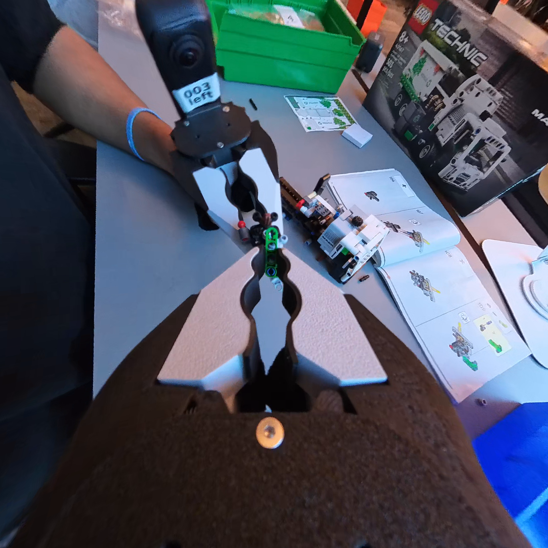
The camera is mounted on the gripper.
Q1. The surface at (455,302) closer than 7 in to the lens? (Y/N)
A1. N

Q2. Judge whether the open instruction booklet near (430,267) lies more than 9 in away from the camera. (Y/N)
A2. Y

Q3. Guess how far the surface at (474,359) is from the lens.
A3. Somewhere near 12.3 in.

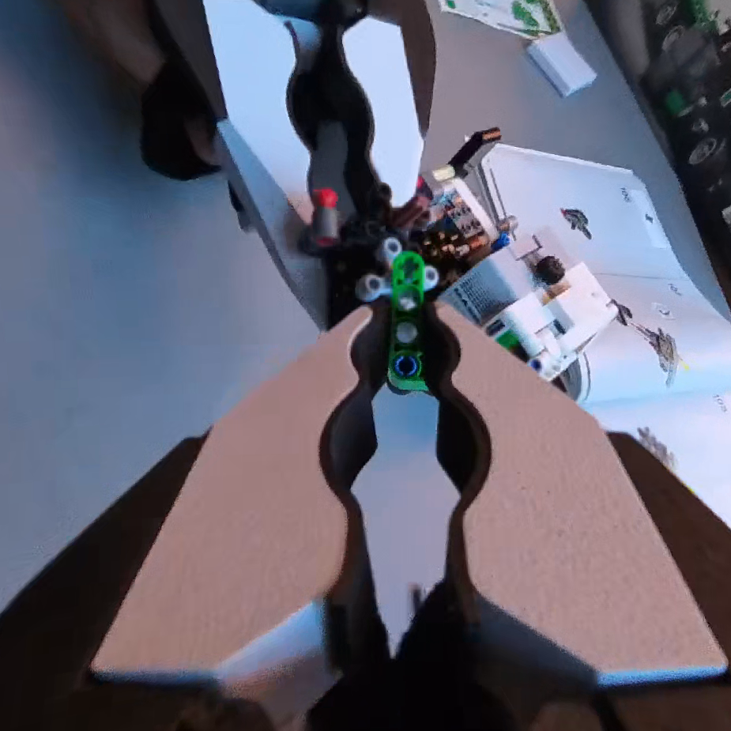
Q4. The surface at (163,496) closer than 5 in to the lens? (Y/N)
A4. Y

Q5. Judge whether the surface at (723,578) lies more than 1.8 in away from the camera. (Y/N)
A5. Y

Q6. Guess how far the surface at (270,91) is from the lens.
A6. Somewhere near 7.5 in.

